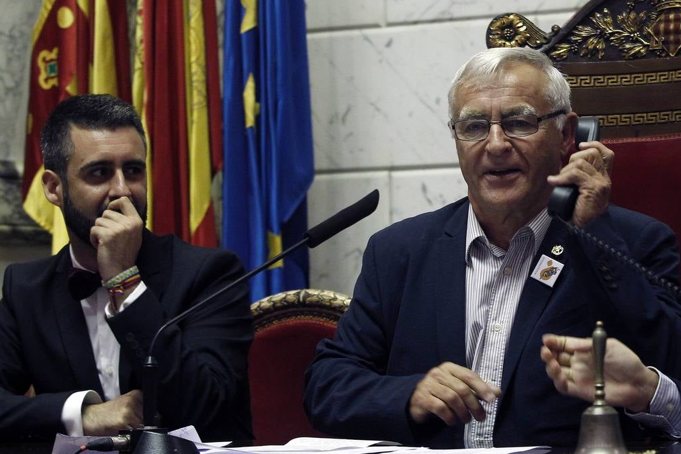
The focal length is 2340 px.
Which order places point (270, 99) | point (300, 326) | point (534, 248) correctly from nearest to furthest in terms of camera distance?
point (534, 248)
point (300, 326)
point (270, 99)

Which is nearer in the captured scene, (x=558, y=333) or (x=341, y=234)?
(x=558, y=333)

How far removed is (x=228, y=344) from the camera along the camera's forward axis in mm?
5548

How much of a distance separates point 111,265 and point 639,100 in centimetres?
140

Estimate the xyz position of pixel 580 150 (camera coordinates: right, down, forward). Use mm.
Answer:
(476, -151, 4627)

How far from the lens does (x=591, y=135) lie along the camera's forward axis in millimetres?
4708

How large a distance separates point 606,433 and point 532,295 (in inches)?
67.6

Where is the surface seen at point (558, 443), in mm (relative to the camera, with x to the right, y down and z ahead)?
(418, 416, 4482)

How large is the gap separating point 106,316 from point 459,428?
0.91m

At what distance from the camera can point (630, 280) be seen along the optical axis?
4394 millimetres

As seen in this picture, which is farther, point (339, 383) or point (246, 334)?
point (246, 334)

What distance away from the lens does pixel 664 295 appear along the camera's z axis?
465 centimetres

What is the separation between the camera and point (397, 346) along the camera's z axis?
5.00 m

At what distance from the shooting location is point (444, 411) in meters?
4.16

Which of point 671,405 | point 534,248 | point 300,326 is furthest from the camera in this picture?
point 300,326

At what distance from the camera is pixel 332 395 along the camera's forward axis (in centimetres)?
471

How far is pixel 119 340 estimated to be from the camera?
5.06m

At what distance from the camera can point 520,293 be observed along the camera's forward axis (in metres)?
4.93

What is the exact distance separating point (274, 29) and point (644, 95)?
2.63m

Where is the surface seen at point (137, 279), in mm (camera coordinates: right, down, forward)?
(-467, 120, 5379)

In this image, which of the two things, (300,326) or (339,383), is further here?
(300,326)

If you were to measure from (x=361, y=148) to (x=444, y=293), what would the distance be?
3.69 meters

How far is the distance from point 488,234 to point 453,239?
0.08 metres
